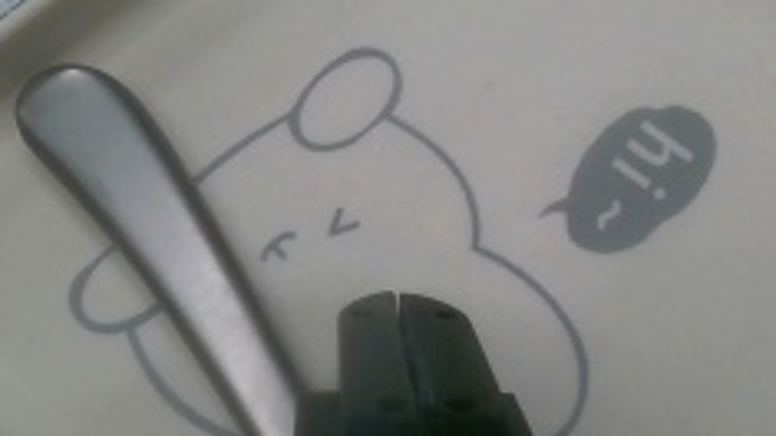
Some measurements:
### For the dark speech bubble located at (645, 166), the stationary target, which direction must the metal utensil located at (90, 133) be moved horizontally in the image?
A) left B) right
B

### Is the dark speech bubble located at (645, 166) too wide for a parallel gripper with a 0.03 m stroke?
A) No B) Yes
A

